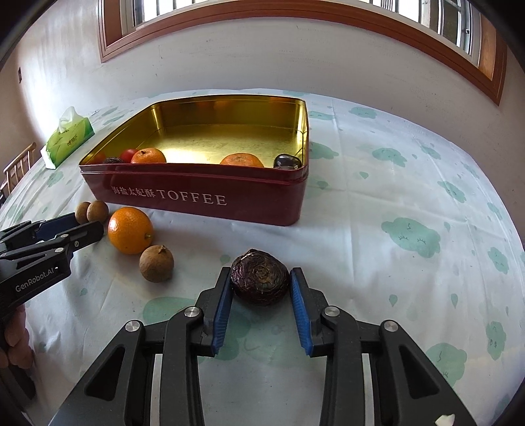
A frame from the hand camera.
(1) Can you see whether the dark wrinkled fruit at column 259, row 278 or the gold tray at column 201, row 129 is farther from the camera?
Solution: Checking the dark wrinkled fruit at column 259, row 278 against the gold tray at column 201, row 129, the farther from the camera turns out to be the gold tray.
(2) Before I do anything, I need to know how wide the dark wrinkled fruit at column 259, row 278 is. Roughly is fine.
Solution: The real-world width of the dark wrinkled fruit at column 259, row 278 is close to 3 cm.
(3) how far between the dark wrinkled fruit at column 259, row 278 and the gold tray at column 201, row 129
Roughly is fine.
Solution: The direct distance between the dark wrinkled fruit at column 259, row 278 and the gold tray at column 201, row 129 works out to 25 cm.
